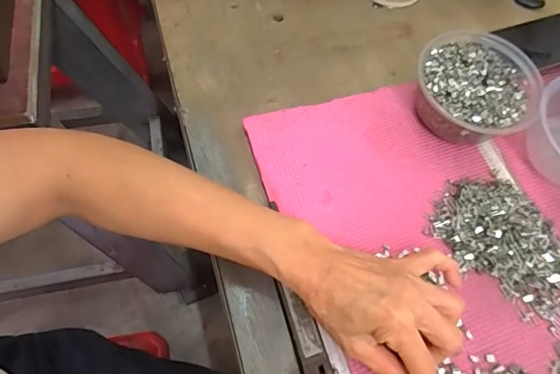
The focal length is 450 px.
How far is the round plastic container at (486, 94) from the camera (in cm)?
44.8
